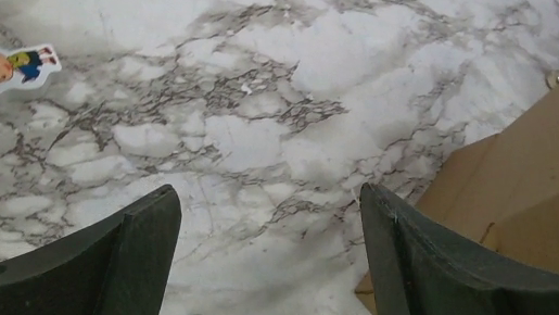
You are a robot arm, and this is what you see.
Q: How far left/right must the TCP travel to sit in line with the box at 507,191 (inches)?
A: 4.8 to the right
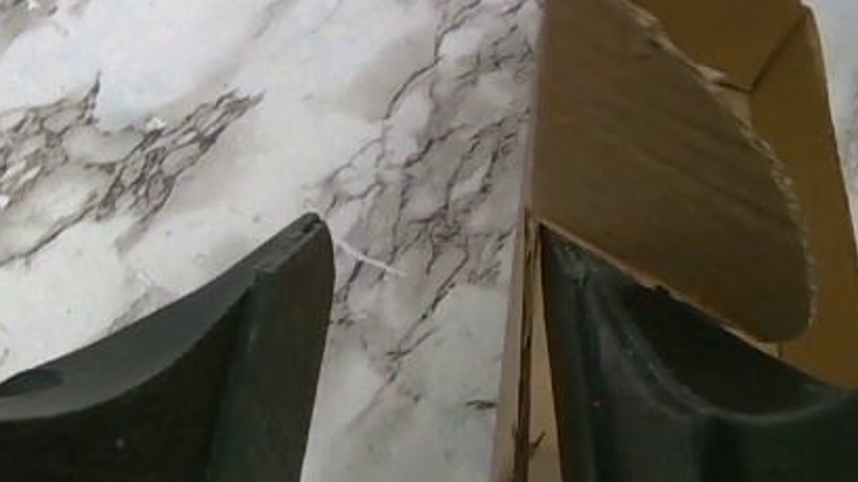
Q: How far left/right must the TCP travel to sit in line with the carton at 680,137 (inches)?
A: 1.5 to the right
